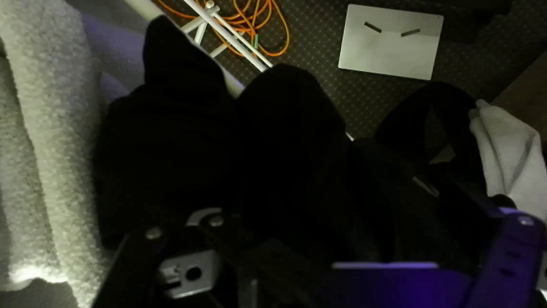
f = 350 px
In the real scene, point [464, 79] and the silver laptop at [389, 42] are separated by 26.9 centimeters, point to point.
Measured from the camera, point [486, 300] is 7.3 centimeters away.
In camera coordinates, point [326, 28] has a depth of 112.6 centimeters.
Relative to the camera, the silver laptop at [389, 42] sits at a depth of 111.8 centimeters.
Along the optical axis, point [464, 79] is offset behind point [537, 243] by 102.4 centimeters.
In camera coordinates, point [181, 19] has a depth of 111.1 centimeters.
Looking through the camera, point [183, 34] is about 17.6 centimeters away.
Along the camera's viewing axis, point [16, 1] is 15.2 centimeters out.
